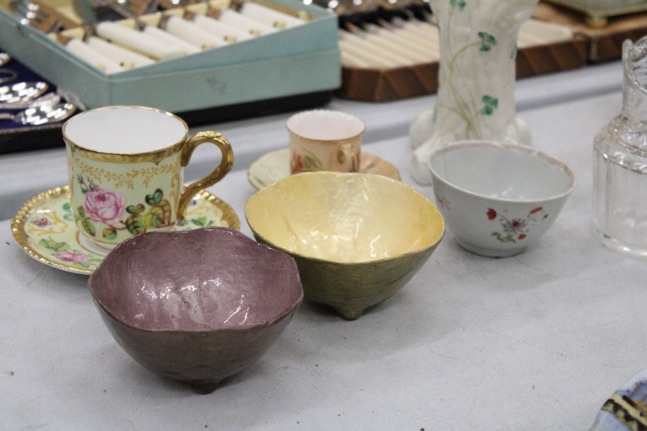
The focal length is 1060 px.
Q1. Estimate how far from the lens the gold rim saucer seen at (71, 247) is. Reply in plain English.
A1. About 623 millimetres.

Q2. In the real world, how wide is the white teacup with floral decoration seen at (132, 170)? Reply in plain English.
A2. 93 millimetres, roughly.

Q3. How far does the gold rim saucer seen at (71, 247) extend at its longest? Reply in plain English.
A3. I'd guess 133 millimetres.

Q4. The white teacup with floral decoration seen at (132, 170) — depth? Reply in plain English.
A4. Maybe 589 millimetres.

